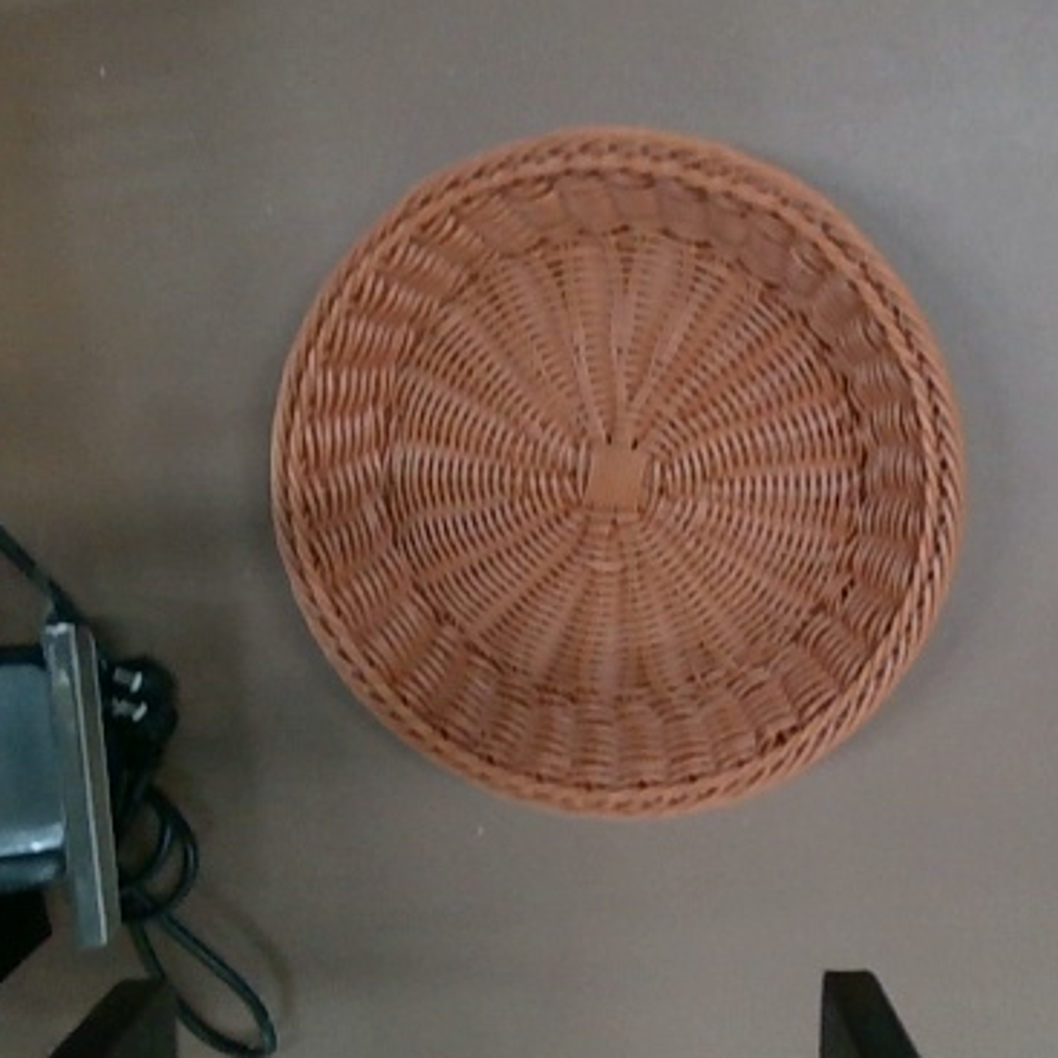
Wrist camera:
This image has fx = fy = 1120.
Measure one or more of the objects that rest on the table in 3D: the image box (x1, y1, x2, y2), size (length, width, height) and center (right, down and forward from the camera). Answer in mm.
1. round wicker basket: [271, 130, 963, 816], [280, 279, 58], [40, -21, 492] mm

